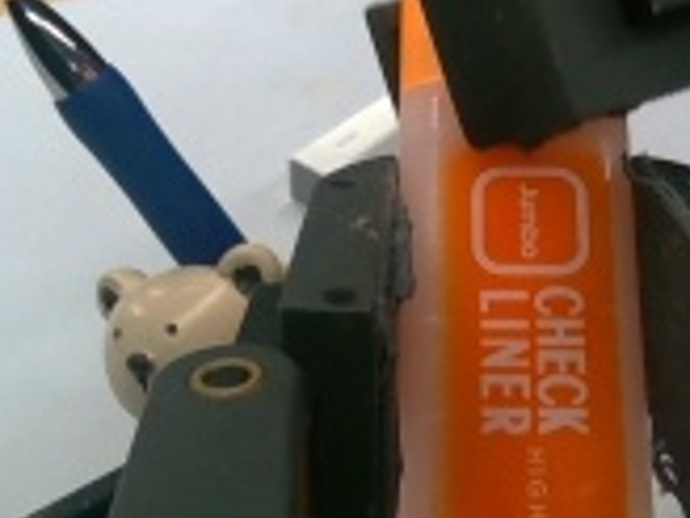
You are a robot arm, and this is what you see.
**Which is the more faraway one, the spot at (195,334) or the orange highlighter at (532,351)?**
Between the spot at (195,334) and the orange highlighter at (532,351), the object deeper in the scene is the spot at (195,334).

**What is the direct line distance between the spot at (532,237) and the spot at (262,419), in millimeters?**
The spot at (532,237) and the spot at (262,419) sit about 35 mm from each other.

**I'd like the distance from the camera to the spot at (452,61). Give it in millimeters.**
In camera coordinates, the spot at (452,61) has a depth of 92 mm.

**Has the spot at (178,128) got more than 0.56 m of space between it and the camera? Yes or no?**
no

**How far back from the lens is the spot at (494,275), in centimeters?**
The camera is separated from the spot at (494,275) by 9 cm.

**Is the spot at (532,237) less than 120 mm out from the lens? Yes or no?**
yes

